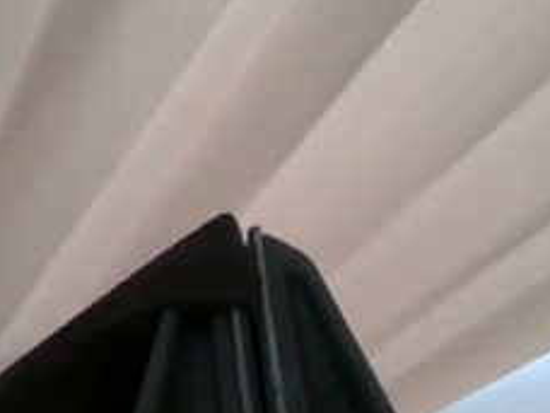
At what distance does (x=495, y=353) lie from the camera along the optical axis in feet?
3.87

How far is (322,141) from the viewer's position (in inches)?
32.69

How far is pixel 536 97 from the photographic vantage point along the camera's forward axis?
0.80 m

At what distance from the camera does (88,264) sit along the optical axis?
1001mm

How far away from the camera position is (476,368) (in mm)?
1213

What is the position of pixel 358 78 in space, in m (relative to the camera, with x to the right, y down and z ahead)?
(0.076, -0.119, 0.769)

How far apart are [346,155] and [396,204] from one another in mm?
110

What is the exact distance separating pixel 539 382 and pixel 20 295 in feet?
2.50

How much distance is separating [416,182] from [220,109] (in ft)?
0.77

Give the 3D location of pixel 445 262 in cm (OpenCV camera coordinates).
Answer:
(21.0, 7.2, 100.9)

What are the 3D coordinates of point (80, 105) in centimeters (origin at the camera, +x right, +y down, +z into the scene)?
(-20.2, -10.4, 80.6)

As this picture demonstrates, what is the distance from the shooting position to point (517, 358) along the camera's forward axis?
3.896 ft

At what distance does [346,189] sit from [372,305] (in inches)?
9.50

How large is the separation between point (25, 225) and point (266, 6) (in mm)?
424

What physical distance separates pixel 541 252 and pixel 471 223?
11.1 cm

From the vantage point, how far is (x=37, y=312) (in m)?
1.06

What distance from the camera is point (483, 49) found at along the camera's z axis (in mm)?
751

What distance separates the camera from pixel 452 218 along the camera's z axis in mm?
946
